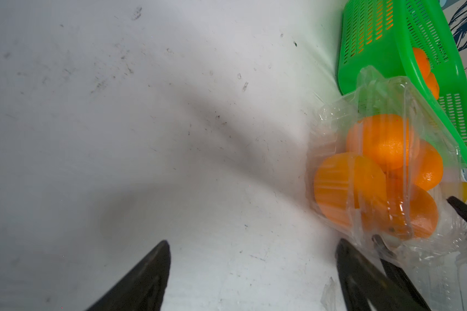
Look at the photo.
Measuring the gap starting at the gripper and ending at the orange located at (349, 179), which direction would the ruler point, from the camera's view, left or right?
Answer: right
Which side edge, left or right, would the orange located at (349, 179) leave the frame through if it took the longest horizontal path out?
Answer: left
